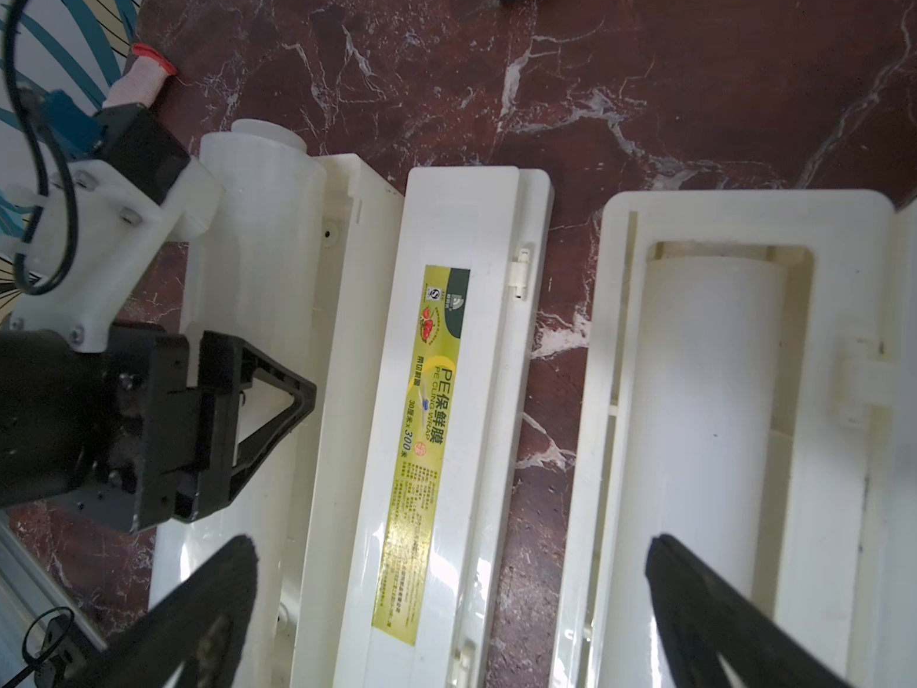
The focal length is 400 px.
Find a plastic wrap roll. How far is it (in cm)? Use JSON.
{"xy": [707, 345], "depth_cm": 15.7}
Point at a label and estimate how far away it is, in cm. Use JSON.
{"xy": [433, 375], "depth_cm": 24.1}
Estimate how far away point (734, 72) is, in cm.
22.0
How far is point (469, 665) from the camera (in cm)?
23.4
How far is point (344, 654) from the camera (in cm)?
24.8
